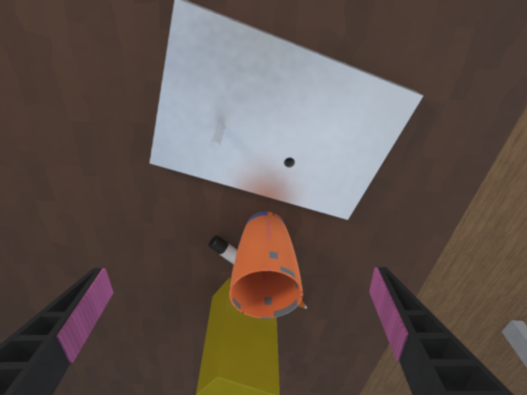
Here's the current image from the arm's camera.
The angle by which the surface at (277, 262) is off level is 89 deg.
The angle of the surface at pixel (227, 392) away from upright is 90 deg.
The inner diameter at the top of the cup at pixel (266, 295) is 50mm.
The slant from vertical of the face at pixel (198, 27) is 90 deg.
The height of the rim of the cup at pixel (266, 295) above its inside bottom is 77mm.
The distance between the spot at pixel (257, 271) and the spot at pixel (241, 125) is 103mm.
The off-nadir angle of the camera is 33 deg.
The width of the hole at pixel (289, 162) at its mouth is 9mm.
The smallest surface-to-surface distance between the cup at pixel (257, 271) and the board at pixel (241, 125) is 19mm.
